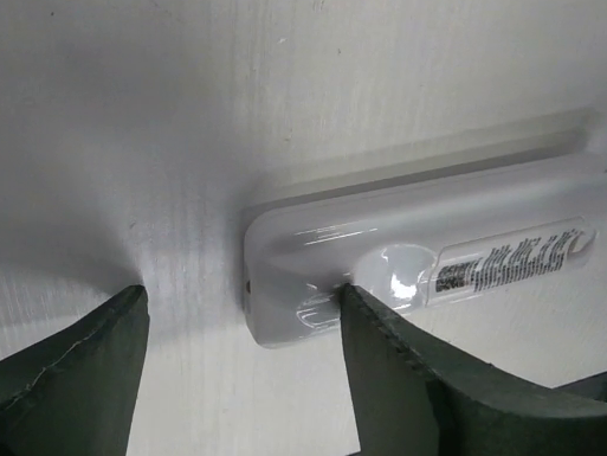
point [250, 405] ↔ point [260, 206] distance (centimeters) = 9.2
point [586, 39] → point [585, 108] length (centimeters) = 2.6
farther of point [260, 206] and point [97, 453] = point [260, 206]
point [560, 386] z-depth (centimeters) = 31.4
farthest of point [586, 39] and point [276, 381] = point [276, 381]
